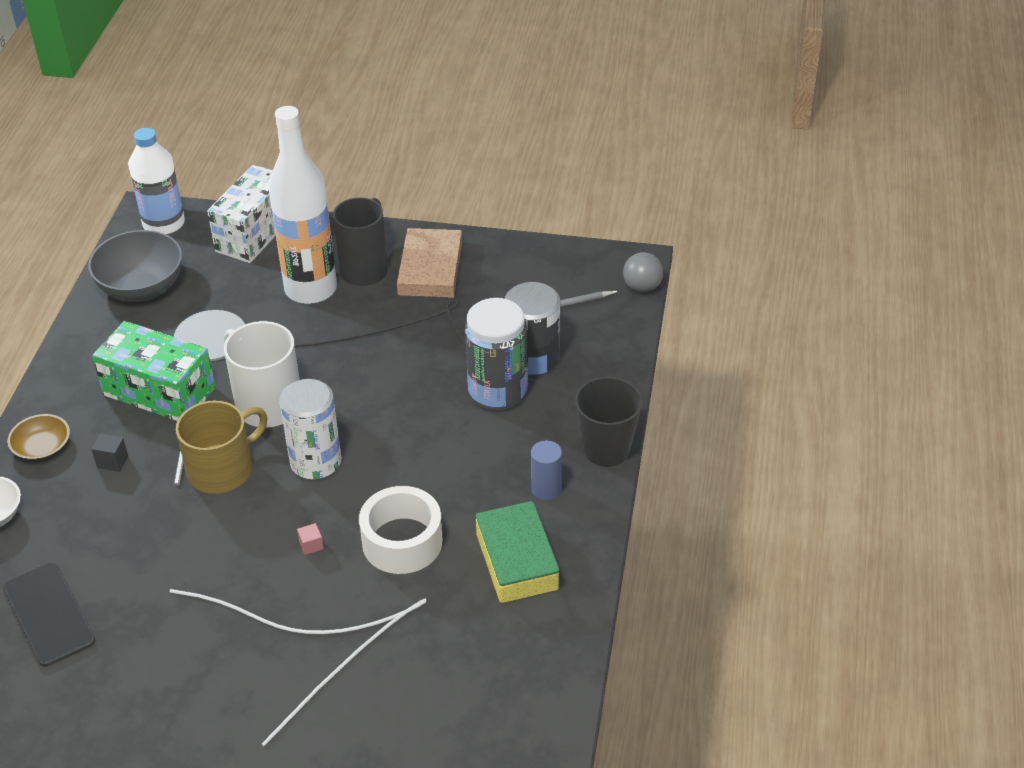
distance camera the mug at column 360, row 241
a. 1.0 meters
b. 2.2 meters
b
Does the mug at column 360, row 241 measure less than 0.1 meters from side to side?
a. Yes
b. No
a
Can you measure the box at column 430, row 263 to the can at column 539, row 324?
0.3 meters.
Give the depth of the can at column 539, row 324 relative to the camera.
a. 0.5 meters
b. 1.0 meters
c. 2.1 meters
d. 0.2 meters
c
